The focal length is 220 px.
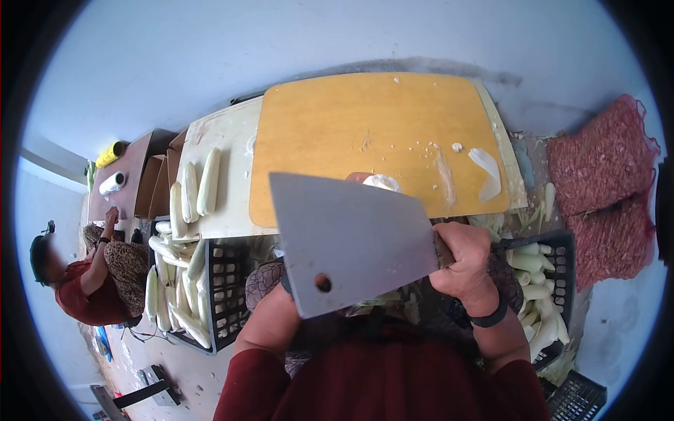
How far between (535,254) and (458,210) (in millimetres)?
380

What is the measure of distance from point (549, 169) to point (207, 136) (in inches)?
52.18

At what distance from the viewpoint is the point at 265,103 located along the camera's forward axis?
0.485 m

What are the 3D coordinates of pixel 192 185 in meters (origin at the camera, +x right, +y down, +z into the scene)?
(-0.400, -0.067, 0.461)

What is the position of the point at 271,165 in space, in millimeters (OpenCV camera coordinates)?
(-163, -102, 455)

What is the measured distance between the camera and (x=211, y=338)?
46.6cm

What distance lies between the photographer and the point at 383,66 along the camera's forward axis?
49.0 cm

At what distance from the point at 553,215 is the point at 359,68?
3.115 feet

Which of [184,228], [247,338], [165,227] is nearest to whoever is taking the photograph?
[247,338]

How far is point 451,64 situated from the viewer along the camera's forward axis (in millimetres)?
446

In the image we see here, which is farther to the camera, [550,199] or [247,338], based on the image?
[550,199]

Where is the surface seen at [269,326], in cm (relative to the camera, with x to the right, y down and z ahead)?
(-10.1, 15.5, 24.7)

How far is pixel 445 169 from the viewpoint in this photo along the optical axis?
41.6 cm

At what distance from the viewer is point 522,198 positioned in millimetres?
399

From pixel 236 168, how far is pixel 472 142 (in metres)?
0.576

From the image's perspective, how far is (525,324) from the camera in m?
0.394

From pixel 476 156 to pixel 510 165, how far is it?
0.124 meters

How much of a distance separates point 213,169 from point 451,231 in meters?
0.526

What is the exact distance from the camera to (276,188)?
0.114m

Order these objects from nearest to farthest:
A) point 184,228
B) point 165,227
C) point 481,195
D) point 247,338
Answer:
point 247,338 → point 481,195 → point 184,228 → point 165,227

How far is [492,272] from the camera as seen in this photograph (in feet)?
1.065

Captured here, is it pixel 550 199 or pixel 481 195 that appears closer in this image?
pixel 481 195

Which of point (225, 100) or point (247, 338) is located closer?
point (247, 338)
